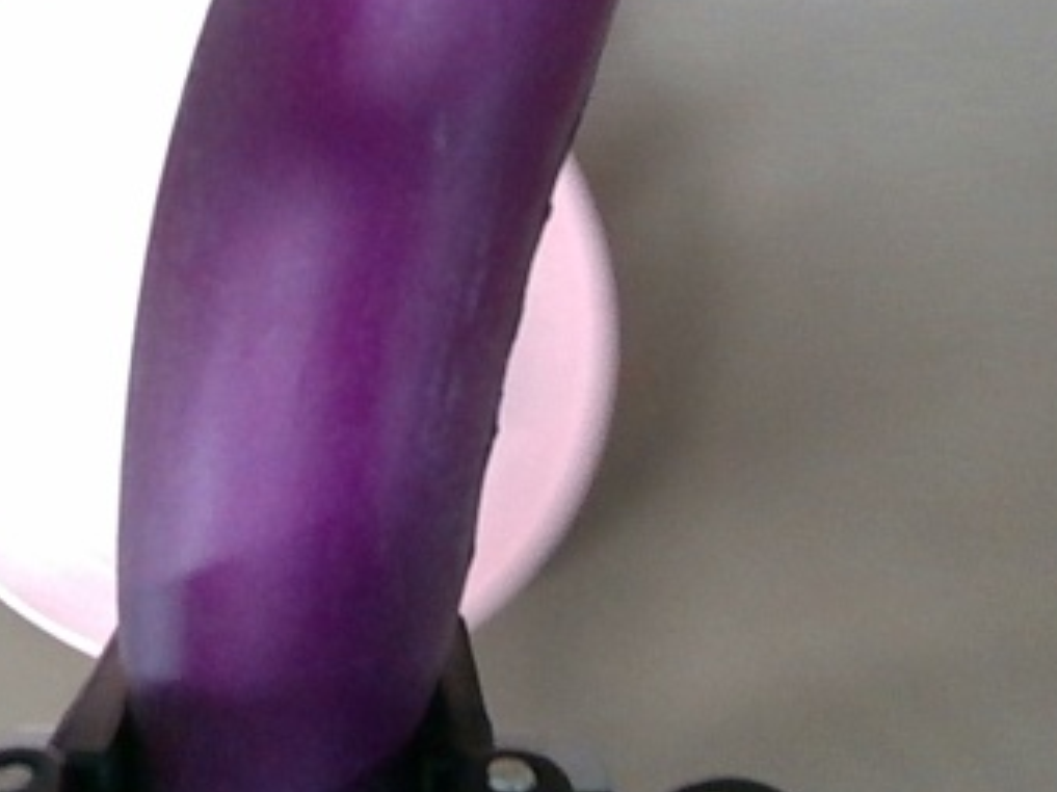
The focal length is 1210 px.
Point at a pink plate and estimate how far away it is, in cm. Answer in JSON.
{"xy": [14, 138], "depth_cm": 31.1}
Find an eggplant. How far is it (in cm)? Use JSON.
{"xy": [406, 23], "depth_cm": 9.8}
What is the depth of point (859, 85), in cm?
28.0
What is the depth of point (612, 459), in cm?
31.1
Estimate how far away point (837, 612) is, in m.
0.308
